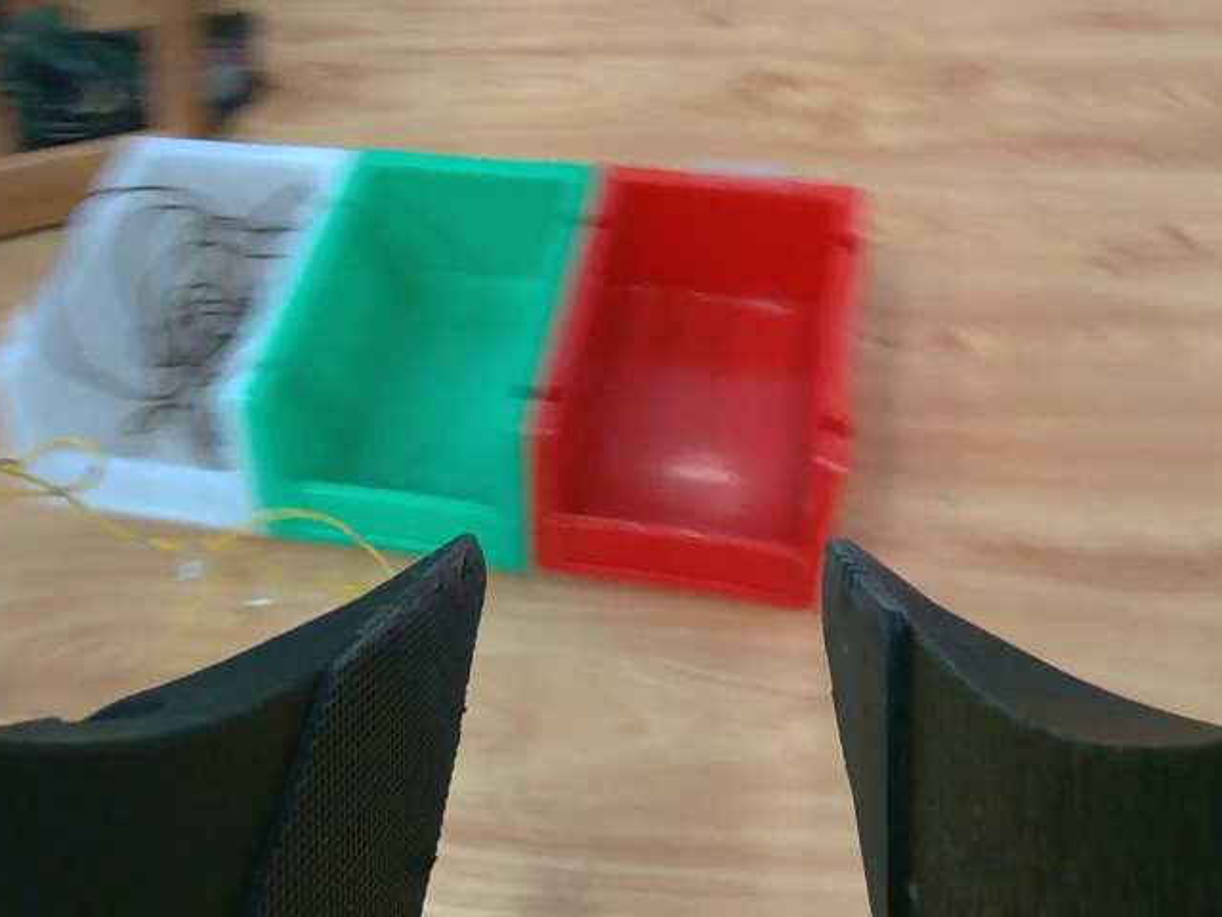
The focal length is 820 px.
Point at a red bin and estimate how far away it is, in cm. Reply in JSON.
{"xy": [692, 449], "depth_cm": 39.3}
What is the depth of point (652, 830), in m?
0.320
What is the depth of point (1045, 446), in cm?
38.3
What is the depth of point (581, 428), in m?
0.374
